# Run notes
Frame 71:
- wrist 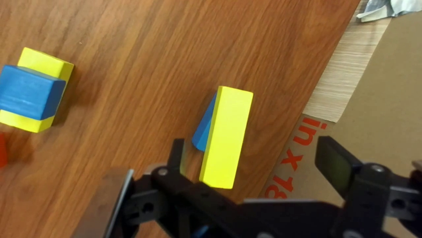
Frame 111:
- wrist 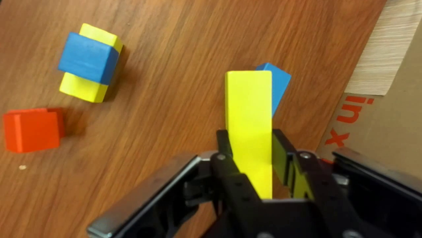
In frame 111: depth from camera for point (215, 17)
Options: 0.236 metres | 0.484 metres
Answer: 0.236 metres
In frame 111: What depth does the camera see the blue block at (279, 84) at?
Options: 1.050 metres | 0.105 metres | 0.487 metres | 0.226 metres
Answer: 0.226 metres
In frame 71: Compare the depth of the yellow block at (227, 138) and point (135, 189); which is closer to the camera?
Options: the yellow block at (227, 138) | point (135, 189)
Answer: point (135, 189)
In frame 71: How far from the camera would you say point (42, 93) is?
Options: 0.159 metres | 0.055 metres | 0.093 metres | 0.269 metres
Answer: 0.159 metres
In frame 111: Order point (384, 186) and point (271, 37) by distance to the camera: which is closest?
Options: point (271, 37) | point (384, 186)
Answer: point (384, 186)
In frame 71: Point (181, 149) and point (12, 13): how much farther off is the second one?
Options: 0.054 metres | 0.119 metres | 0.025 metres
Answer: 0.054 metres
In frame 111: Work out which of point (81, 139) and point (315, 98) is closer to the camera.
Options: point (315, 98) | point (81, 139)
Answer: point (81, 139)
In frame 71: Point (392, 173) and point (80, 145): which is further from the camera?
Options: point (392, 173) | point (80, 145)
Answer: point (80, 145)
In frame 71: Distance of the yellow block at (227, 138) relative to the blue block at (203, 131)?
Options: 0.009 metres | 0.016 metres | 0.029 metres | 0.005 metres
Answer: 0.029 metres
